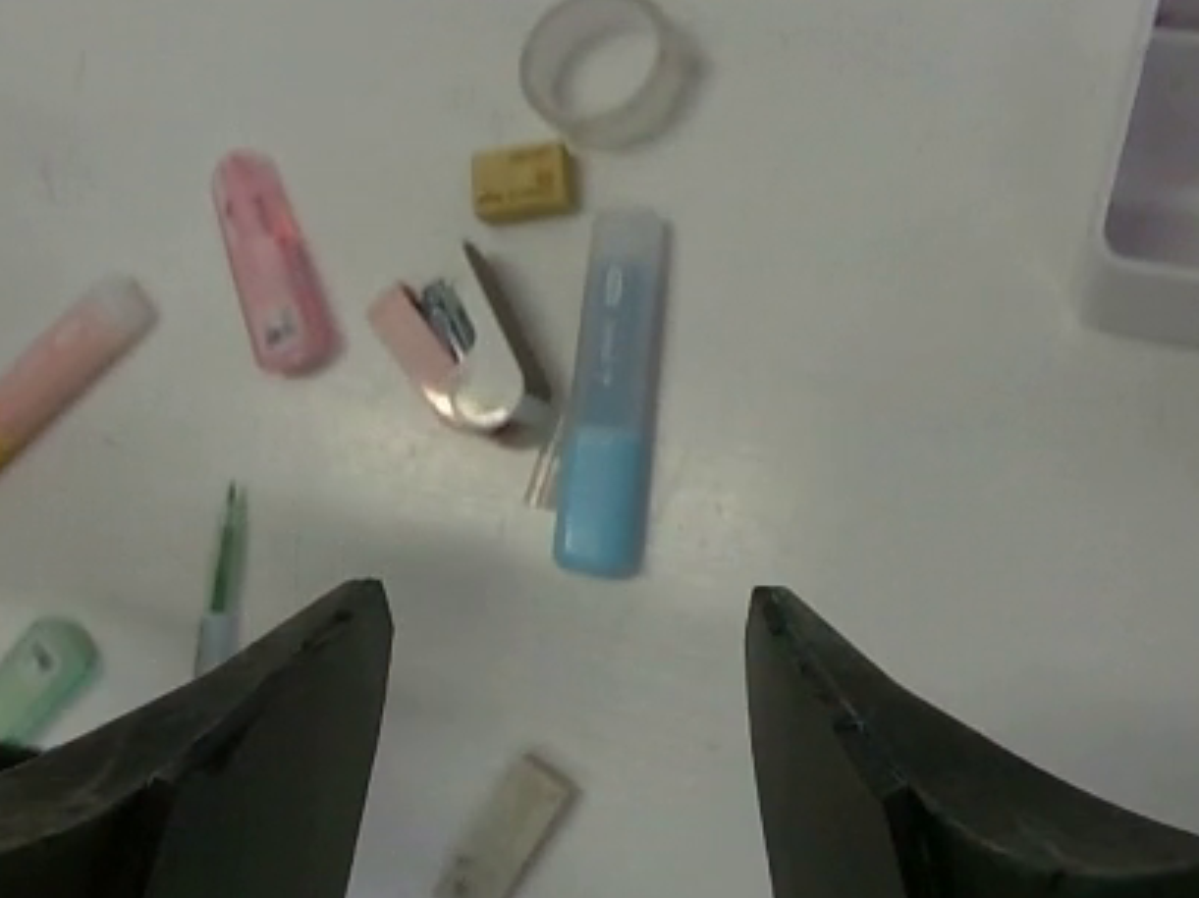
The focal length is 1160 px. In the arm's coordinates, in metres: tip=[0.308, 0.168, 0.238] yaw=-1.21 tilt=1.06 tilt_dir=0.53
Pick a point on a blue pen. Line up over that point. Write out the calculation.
Blue pen: pixel (617, 363)
Where the gripper would land: (799, 639)
Offset right in the image: about -0.052 m
Offset up in the image: about 0.085 m
Image right, in the arm's axes = (cos(yaw), sin(yaw)) = (cos(-1.21), sin(-1.21)) = (0.353, -0.936)
Image up, in the arm's axes = (-sin(yaw), cos(yaw)) = (0.936, 0.353)
Move = offset right * image right + offset up * image up = -0.052 * (0.353, -0.936) + 0.085 * (0.936, 0.353) = (0.061, 0.079) m
New position = tip + move = (0.308, 0.168) + (0.061, 0.079) = (0.369, 0.247) m
Distance to move = sqrt(0.061^2 + 0.079^2) = 0.100 m
Already lined up (within 0.02 m)? 0.100 >= 0.02, so no
